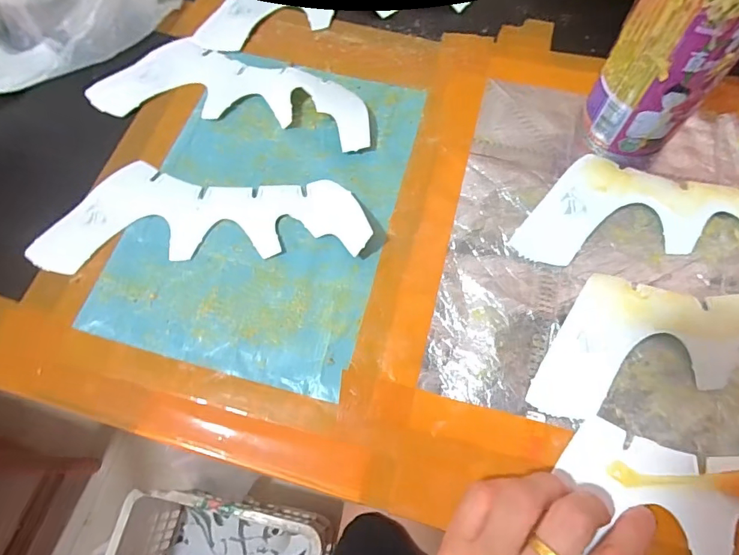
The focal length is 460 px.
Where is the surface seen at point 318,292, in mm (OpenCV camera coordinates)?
(-32, 10, 288)

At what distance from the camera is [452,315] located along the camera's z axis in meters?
0.283

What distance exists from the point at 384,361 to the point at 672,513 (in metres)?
0.170

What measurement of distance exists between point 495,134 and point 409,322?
157 millimetres

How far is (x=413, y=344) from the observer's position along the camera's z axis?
0.898 ft

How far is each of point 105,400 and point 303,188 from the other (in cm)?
17.5

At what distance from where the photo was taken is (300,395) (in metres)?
0.264

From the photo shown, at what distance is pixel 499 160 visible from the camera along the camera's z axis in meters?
0.323

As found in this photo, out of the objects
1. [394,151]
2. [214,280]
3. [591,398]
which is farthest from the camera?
[394,151]

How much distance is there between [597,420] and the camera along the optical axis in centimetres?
25.7

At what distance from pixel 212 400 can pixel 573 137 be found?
303mm

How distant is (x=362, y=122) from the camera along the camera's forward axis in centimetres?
32.8

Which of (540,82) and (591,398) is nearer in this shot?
(591,398)

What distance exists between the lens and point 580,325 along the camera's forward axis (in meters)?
0.269

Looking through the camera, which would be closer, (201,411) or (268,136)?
(201,411)

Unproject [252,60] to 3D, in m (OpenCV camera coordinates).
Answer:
(-0.092, -0.170, 0.361)

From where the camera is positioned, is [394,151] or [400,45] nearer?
[394,151]

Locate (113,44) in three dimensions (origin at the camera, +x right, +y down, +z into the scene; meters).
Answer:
(-0.193, -0.175, 0.347)

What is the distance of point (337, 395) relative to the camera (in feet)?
0.864

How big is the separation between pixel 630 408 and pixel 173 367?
26.4 centimetres

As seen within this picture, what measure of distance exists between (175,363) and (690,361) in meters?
0.299

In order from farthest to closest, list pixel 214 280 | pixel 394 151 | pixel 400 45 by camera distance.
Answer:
pixel 400 45 > pixel 394 151 > pixel 214 280

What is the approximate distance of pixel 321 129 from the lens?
33.6cm
